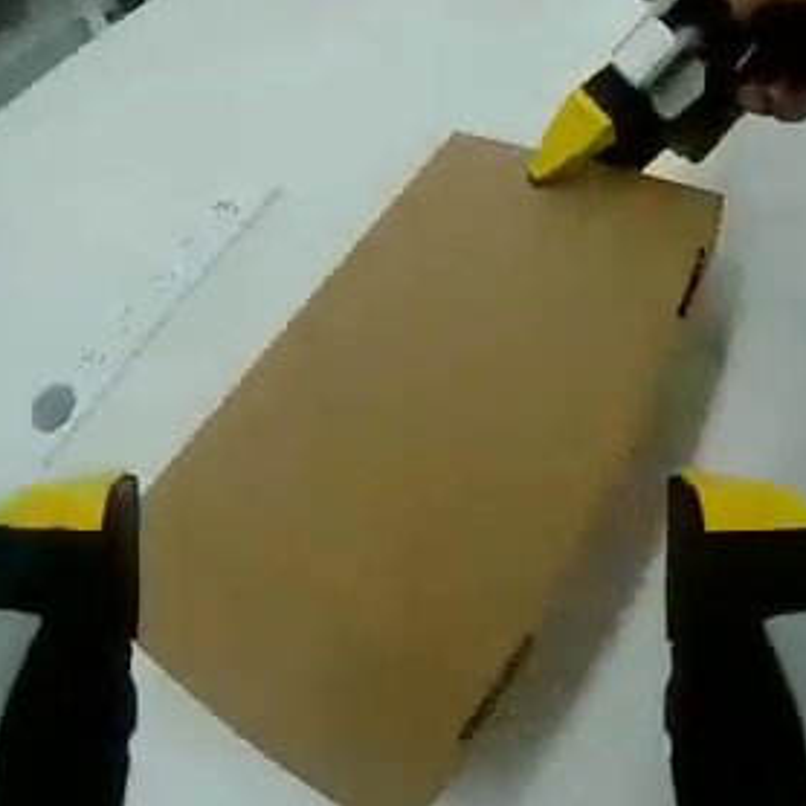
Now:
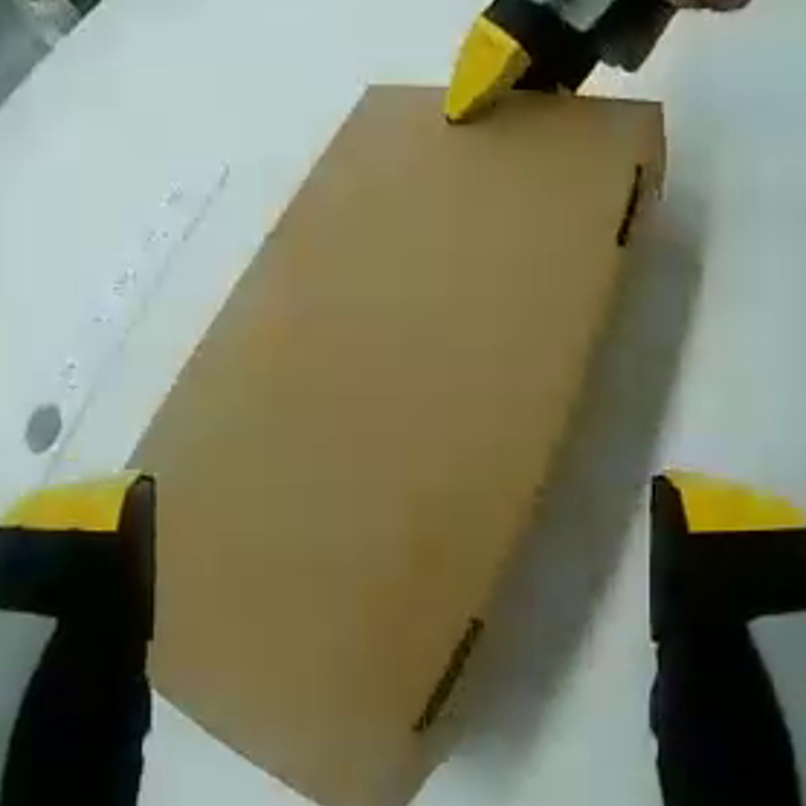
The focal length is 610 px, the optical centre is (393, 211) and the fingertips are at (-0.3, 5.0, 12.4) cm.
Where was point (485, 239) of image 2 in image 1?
[564, 293]
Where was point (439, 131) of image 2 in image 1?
[519, 189]
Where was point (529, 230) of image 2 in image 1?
[604, 291]
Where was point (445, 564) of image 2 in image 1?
[492, 590]
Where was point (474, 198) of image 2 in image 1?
[544, 257]
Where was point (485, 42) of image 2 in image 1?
[579, 113]
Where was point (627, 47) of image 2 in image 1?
[695, 140]
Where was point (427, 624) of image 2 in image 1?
[477, 641]
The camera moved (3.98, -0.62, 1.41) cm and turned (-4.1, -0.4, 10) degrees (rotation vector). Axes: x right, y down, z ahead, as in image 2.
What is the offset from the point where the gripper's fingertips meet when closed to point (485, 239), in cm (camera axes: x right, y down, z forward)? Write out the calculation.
Same point in image 1: (564, 293)
Lens distortion: small
Corrected for the turn = (564, 293) rotated by (4.1, 0.4, -10) degrees = (575, 218)
Shift in x = 575 - 485 = 90 px
Pixels from centre = 575 - 393 = 182 px
Depth = (focal length × move right - pixels from centre × move ahead) / shift = (610 × 3.98 - 182 × 1.41) / 90 = (2427.8 - 256.62) / 90 = 2171.18 / 90 = 24.1 cm
Right of the camera = (x - centre x) × depth / focal length = (485 - 393) × 24.1 / 610 = 3.6 cm
Down from the camera = (y - centre y) × depth / focal length = (239 - 211) × 24.1 / 610 = 1.1 cm
From the fingertips = (right, down, depth) - fingertips = (3.6, 1.1, 24.1) - (-0.3, 5.0, 12.4) = (3.9, -3.9, 11.7) cm
Between the fingers? no
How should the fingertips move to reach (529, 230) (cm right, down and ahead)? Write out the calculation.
Same point in image 1: (604, 291)
Lens distortion: too large to triangulate
Depth ≈ 22.7 cm
Right of the camera = (x - centre x) × depth / focal length = (529 - 393) × 22.7 / 610 = 5.1 cm
Down from the camera = (y - centre y) × depth / focal length = (230 - 211) × 22.7 / 610 = 0.7 cm
From the fingertips = (right, down, depth) - fingertips = (5.1, 0.7, 22.7) - (-0.3, 5.0, 12.4) = (5.4, -4.3, 10.3) cm
Between the fingers? no
